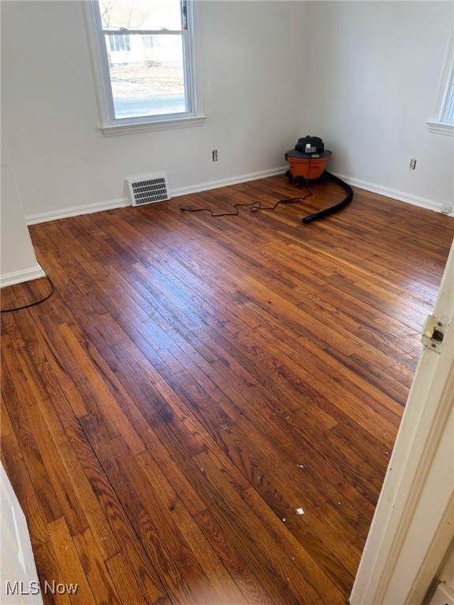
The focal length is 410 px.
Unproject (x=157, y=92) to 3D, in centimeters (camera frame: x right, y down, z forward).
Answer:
(-66, -199, 385)

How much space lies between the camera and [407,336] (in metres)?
2.26

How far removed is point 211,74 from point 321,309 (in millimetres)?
2874

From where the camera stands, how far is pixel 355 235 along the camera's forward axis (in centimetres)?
349

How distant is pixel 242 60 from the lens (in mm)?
4172

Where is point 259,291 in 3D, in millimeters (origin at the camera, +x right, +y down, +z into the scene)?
(217, -71, 2693)

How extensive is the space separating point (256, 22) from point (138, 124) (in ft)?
5.37

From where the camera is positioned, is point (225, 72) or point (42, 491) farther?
point (225, 72)

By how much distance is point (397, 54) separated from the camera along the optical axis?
3.83m

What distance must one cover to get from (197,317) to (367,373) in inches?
39.6

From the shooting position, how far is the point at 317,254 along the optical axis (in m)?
3.18

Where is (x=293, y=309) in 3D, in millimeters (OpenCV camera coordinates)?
(411, 46, 2502)

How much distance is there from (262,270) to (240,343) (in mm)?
877

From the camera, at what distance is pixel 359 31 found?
405 centimetres

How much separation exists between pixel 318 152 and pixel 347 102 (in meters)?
0.61

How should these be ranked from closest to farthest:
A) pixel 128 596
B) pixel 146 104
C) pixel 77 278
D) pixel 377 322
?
pixel 128 596 < pixel 377 322 < pixel 77 278 < pixel 146 104

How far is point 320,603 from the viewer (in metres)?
1.17

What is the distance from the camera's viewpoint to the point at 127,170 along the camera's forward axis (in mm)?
3957

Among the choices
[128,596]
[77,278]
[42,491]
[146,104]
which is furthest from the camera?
[146,104]

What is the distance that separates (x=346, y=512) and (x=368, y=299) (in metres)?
1.50

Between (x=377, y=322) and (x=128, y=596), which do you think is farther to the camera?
(x=377, y=322)

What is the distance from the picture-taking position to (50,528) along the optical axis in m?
1.36

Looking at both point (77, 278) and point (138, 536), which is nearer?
point (138, 536)
